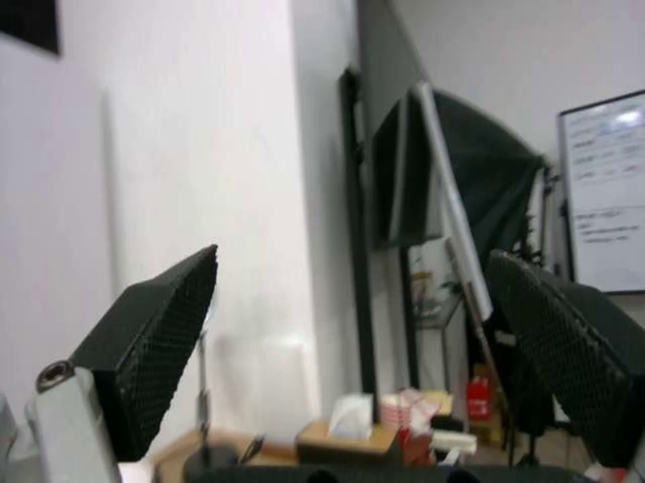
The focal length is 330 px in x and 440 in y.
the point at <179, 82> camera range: 1100 mm
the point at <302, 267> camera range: 877 mm
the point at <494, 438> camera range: 2364 mm
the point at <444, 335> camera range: 1762 mm
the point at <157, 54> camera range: 1156 mm
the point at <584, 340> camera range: 75 mm
